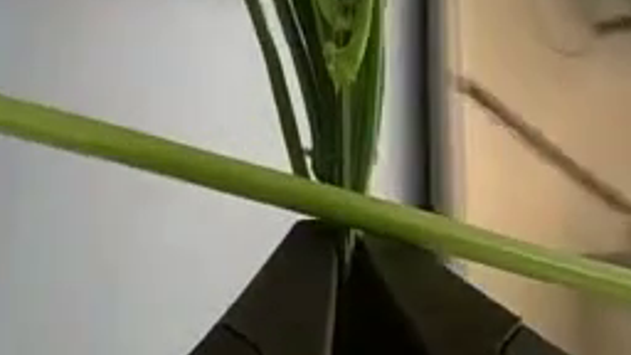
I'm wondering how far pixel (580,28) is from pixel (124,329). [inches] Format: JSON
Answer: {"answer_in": 133.5}
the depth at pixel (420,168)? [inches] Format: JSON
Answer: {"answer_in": 17.6}
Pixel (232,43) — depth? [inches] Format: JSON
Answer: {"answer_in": 13.2}
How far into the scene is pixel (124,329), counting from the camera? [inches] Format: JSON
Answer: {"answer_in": 10.7}
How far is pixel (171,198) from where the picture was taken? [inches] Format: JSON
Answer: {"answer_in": 11.7}
